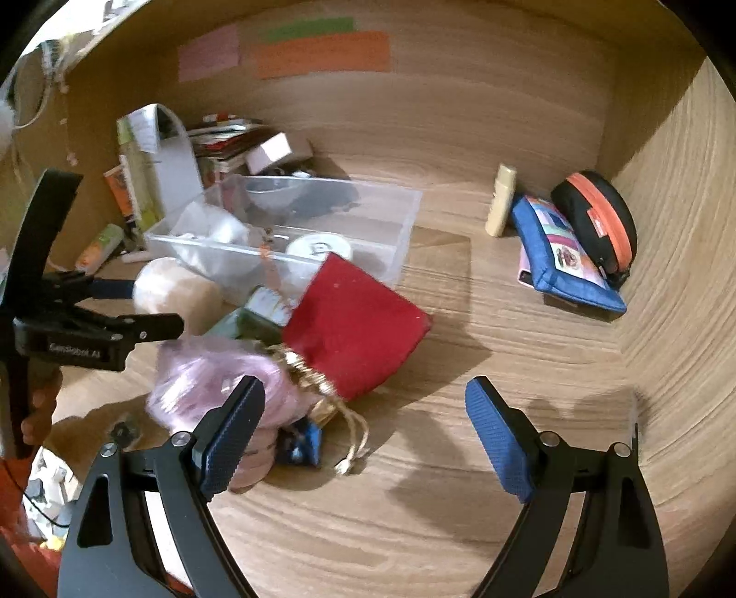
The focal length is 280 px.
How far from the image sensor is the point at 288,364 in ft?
0.555

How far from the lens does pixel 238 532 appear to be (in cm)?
11.7

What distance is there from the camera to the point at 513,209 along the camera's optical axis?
0.325 metres

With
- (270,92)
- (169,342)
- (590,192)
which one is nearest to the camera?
(169,342)

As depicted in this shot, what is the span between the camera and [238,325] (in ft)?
0.652

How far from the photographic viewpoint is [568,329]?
238mm

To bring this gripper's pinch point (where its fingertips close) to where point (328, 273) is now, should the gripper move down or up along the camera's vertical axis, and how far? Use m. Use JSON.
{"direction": "up", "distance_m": 0.056}

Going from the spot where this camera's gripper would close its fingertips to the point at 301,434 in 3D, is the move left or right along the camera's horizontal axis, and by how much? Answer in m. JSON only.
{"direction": "left", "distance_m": 0.040}

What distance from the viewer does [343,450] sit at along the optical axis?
0.541 ft

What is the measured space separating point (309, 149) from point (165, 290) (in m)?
0.309

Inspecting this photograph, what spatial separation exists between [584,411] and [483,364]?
0.342 ft

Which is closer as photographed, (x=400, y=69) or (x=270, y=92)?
(x=400, y=69)

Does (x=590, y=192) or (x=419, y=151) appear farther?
(x=419, y=151)

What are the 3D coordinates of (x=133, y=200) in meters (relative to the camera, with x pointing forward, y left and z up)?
(0.319, 0.369, 0.167)

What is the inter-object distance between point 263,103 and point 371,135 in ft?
0.603

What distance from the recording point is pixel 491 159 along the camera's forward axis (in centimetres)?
33.2

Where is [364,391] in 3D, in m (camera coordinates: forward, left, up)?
(0.161, 0.000, -0.050)

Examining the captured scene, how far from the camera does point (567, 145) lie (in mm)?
273

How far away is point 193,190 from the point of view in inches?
12.86

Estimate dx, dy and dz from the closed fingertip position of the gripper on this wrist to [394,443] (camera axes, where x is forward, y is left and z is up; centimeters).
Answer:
(4.0, -1.9, -5.3)

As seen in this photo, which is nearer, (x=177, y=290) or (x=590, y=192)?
(x=177, y=290)

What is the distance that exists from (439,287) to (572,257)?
0.482 feet

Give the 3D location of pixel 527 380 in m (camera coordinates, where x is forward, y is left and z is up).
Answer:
(0.200, -0.134, -0.062)

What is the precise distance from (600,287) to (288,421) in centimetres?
30.2

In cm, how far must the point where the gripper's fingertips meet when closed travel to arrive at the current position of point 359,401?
7.0

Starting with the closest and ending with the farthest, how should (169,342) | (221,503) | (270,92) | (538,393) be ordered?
(221,503), (169,342), (538,393), (270,92)

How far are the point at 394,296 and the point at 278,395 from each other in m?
0.084
